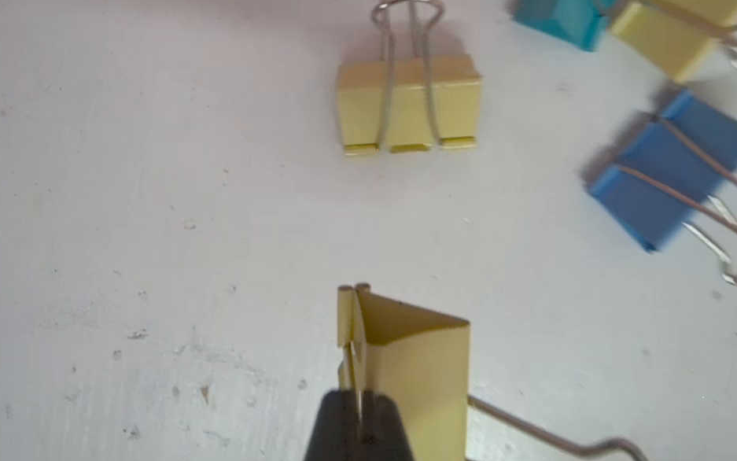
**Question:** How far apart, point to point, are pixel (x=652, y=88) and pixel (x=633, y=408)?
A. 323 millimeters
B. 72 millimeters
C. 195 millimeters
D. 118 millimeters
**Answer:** D

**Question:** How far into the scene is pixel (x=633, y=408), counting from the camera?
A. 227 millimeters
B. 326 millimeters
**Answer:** A

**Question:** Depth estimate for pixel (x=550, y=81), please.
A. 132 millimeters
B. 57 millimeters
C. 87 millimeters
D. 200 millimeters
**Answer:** D

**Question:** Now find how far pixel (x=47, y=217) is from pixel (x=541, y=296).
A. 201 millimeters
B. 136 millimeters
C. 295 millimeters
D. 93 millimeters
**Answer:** A

